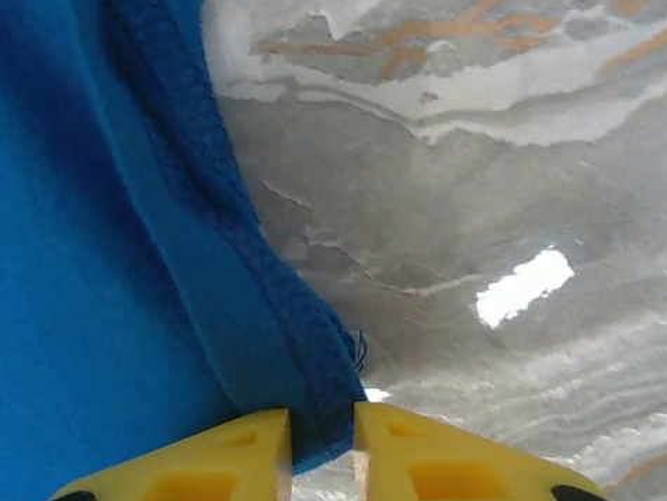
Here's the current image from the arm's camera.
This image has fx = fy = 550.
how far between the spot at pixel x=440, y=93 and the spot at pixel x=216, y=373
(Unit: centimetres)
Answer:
6.2 centimetres
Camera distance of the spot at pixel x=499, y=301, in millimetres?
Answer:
103 millimetres
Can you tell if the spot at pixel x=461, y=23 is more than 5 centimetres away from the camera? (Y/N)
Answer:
Y
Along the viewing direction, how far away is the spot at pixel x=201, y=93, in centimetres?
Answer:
8.9 centimetres
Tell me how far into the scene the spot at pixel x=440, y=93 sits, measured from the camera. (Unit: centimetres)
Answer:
9.2 centimetres
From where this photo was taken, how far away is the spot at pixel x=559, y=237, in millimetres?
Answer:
99 millimetres
